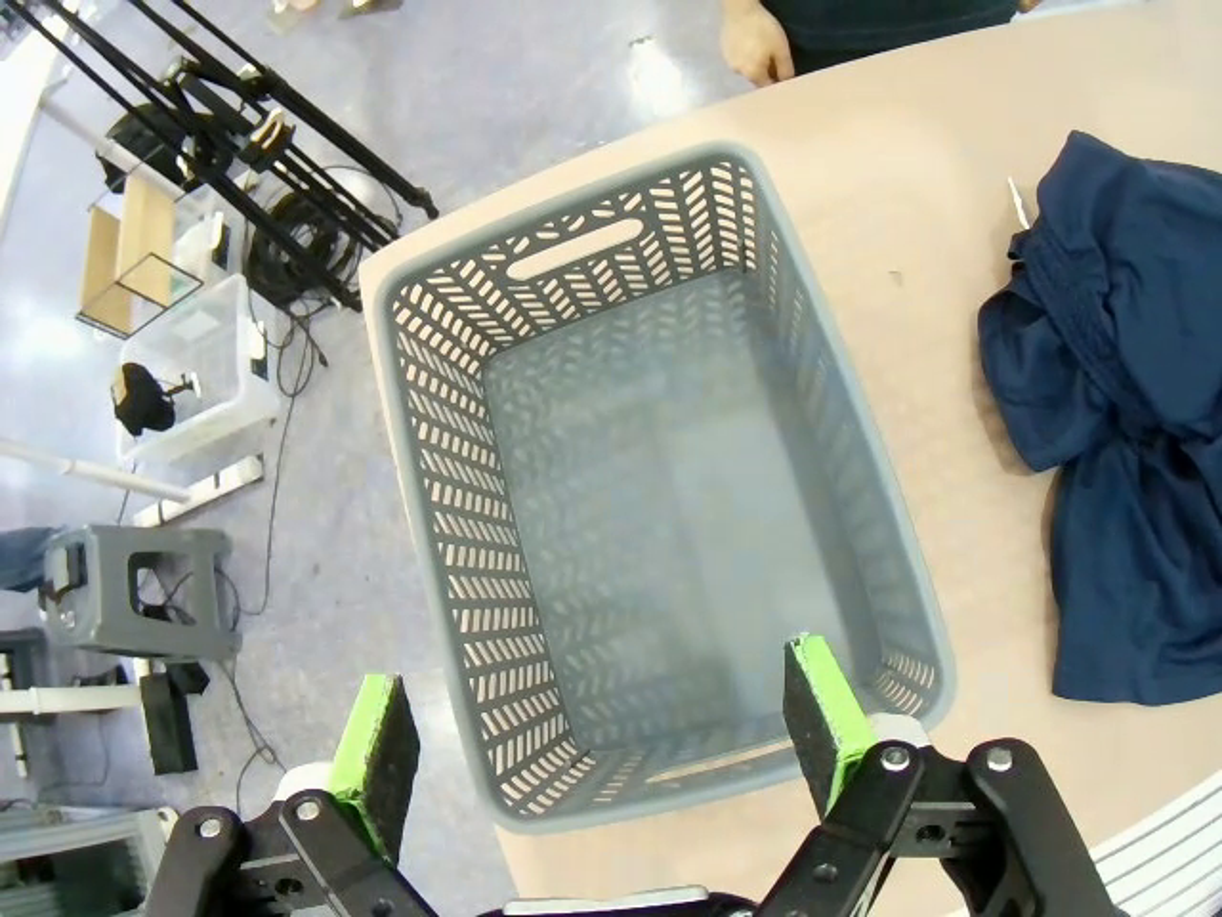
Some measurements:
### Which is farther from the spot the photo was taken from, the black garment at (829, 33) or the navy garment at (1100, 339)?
The black garment.

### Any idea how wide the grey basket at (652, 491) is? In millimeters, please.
Something like 219 millimeters.

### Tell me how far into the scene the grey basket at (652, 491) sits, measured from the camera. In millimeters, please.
It's 432 millimeters away.

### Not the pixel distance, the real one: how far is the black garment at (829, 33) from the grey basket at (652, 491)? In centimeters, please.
It comes to 56.0 centimeters.

